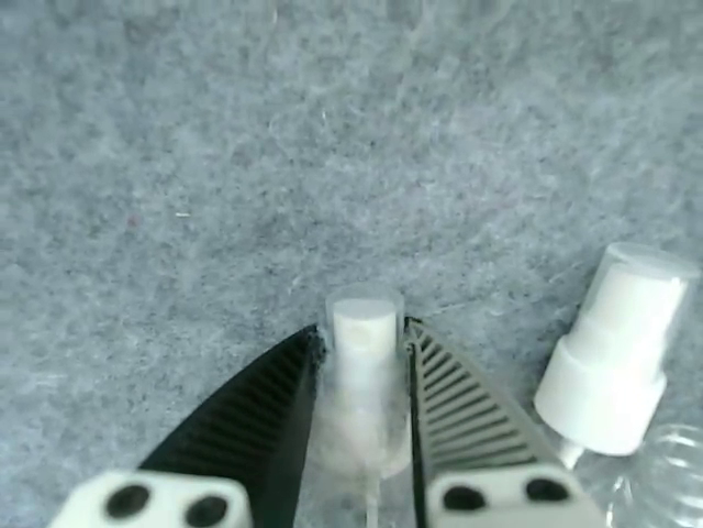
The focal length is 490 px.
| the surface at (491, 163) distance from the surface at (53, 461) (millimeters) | 131 |
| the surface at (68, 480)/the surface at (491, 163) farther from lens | surface at (68, 480) |
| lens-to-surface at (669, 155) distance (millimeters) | 85 |
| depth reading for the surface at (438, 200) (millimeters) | 91 |
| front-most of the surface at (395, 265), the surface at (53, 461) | surface at (395, 265) |
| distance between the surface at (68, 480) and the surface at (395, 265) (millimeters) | 108 |
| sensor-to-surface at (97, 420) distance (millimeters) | 122 |
